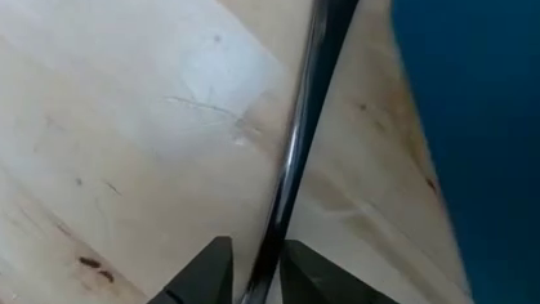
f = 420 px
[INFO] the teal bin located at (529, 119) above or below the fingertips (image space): above
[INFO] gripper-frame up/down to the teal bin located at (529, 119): 0.03 meters up
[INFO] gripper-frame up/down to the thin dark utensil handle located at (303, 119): 0.03 meters up
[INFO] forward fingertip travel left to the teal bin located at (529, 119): 0.02 meters
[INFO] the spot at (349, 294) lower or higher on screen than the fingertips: lower
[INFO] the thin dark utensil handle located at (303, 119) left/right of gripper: right
